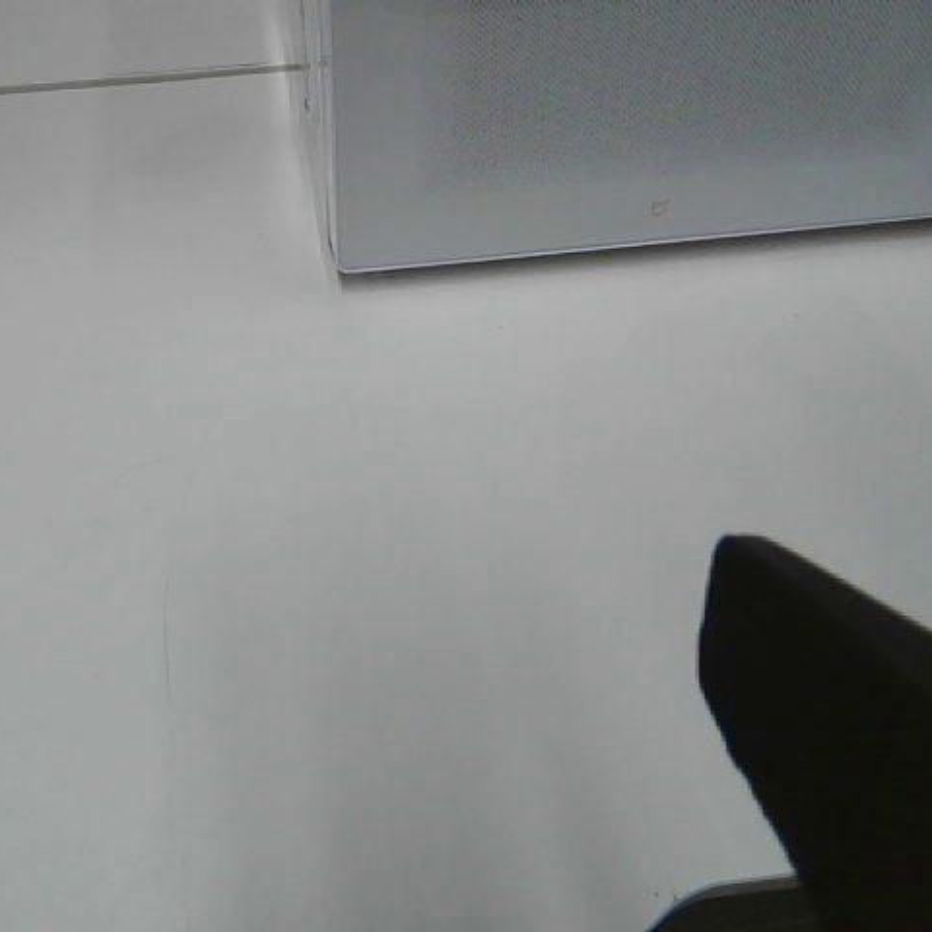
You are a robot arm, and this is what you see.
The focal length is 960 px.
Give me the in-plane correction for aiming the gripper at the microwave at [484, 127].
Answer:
The move is 7.9 cm to the right and 4.2 cm up.
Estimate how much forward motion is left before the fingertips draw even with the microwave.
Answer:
37.2 cm from the fingertips.
